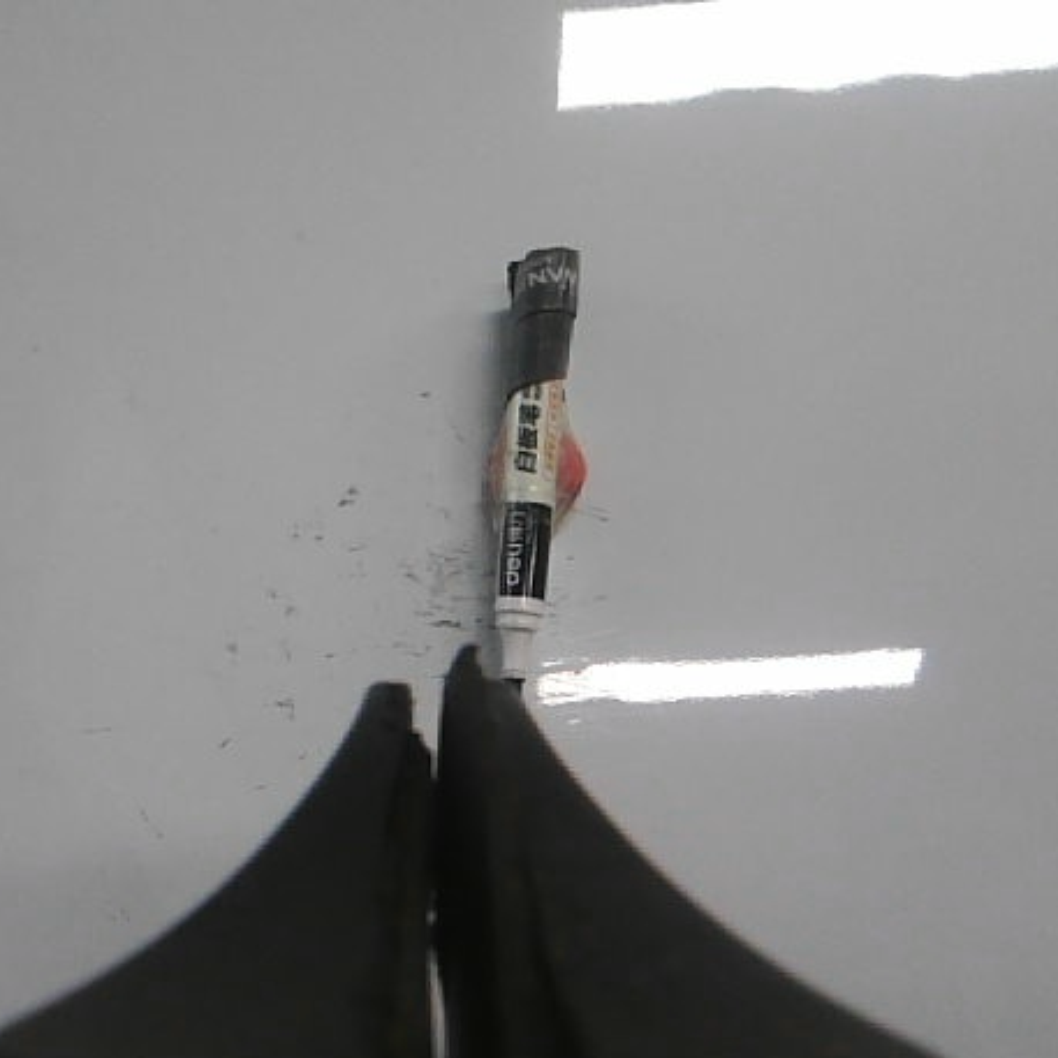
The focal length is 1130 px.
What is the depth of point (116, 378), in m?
0.367
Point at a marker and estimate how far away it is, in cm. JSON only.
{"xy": [540, 468], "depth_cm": 33.2}
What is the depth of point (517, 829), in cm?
8.9
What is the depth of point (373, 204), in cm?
37.8
